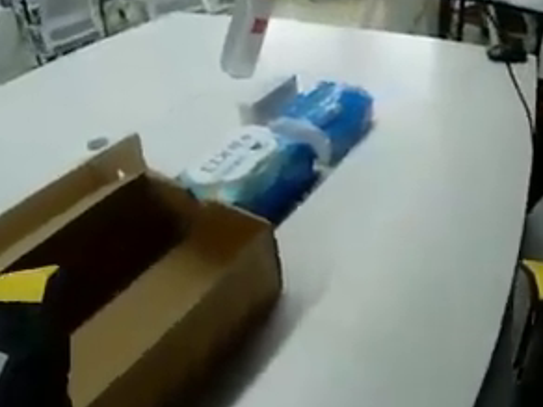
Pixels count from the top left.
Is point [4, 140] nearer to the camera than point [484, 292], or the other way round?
point [484, 292]
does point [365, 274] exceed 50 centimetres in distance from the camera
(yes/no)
no
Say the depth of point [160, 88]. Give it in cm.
around 73.9 centimetres
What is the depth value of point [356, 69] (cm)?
around 72.1 centimetres
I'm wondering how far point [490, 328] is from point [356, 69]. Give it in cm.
around 56.9 centimetres
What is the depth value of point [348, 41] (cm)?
around 85.0 centimetres
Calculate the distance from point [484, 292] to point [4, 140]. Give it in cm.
around 79.0 centimetres
